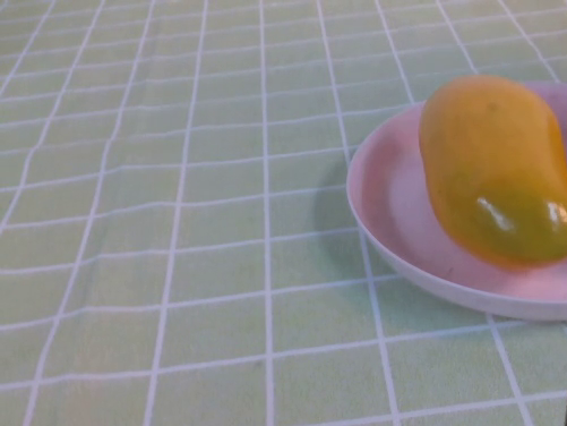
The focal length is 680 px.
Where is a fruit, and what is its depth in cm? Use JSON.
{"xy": [501, 192], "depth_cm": 28.0}
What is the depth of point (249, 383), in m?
0.284
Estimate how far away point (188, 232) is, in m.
0.365
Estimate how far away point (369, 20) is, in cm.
55.8
